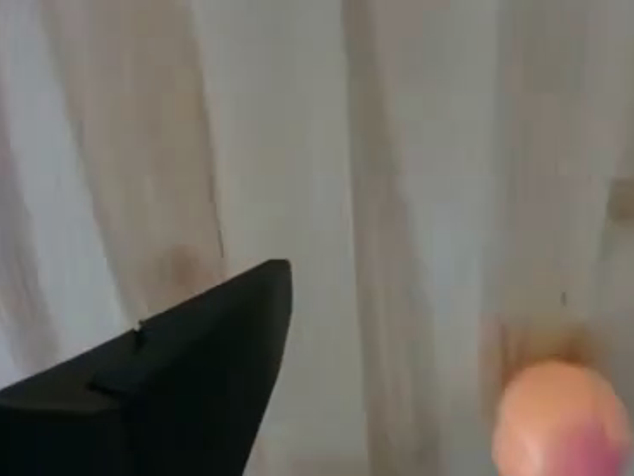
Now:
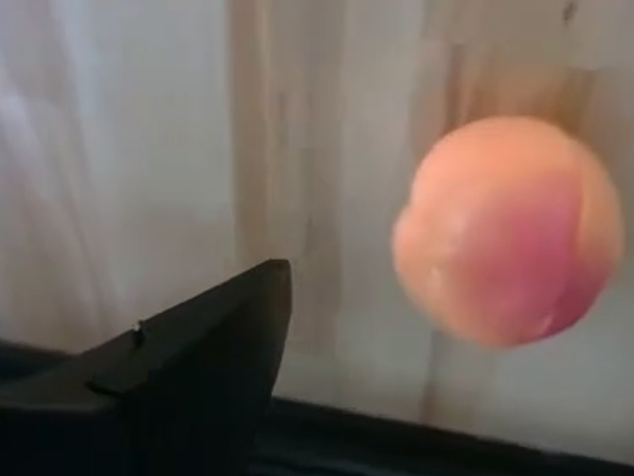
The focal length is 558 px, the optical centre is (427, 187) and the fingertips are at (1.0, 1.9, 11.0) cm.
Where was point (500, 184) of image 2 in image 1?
[556, 422]
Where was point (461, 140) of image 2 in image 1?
[519, 389]
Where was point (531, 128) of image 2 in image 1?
[561, 372]
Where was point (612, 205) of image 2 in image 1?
[620, 410]
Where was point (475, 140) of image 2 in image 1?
[528, 388]
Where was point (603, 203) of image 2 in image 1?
[615, 412]
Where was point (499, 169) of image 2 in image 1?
[548, 410]
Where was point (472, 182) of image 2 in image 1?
[539, 423]
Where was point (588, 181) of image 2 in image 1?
[603, 403]
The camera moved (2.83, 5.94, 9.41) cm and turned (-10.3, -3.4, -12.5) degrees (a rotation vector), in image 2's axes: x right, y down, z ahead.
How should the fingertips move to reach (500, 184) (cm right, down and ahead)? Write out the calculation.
Same point in image 1: (556, 422)
Lens distortion: small
Corrected for the turn = (556, 422) rotated by (10.3, 3.4, 12.5) degrees = (541, 338)
Shift in y = 338 − 184 = 154 px
Pixels from centre = 338 − 187 = 151 px
Depth = (focal length × move down − pixels from centre × move ahead) / shift = (558 × 5.94 − 151 × 9.41) / 154 = (3314.52 − 1420.91) / 154 = 1893.61 / 154 = 12.3 cm
Right of the camera = (x − centre x) × depth / focal length = (500 − 427) × 12.3 / 558 = 1.6 cm
Down from the camera = (y − centre y) × depth / focal length = (184 − 187) × 12.3 / 558 = -0.1 cm
Offset = (right, down, depth) − fingertips = (1.6, -0.1, 12.3) − (1.0, 1.9, 11.0) = (0.6, -2.0, 1.3) cm
Between the fingers? no
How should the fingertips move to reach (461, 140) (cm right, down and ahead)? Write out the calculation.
Same point in image 1: (519, 389)
Lens distortion: small
Corrected for the turn = (519, 389) rotated by (10.3, 3.4, 12.5) degrees = (514, 301)
Shift in y = 301 − 140 = 161 px
Pixels from centre = 301 − 187 = 114 px
Depth = (focal length × move down − pixels from centre × move ahead) / shift = (558 × 5.94 − 114 × 9.41) / 161 = (3314.52 − 1072.74) / 161 = 2241.78 / 161 = 13.9 cm
Right of the camera = (x − centre x) × depth / focal length = (461 − 427) × 13.9 / 558 = 0.8 cm
Down from the camera = (y − centre y) × depth / focal length = (140 − 187) × 13.9 / 558 = -1.2 cm
Offset = (right, down, depth) − fingertips = (0.8, -1.2, 13.9) − (1.0, 1.9, 11.0) = (-0.2, -3.1, 2.9) cm
Between the fingers? no
